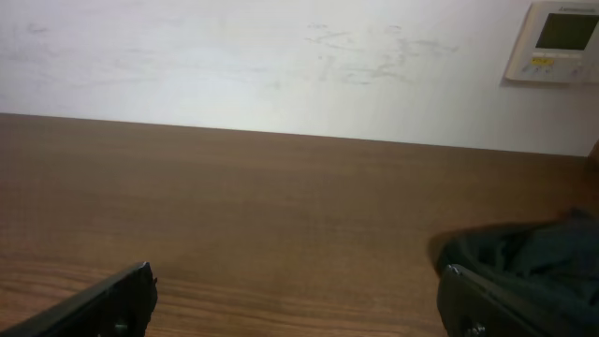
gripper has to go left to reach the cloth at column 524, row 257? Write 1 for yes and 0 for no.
0
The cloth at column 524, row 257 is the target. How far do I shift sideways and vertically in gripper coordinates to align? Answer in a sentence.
The alignment correction needed for the cloth at column 524, row 257 in the tool frame is 24.5 centimeters to the right and 15.2 centimeters down.
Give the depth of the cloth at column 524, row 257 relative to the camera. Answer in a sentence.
The cloth at column 524, row 257 appears at a camera distance of 32.4 centimeters.
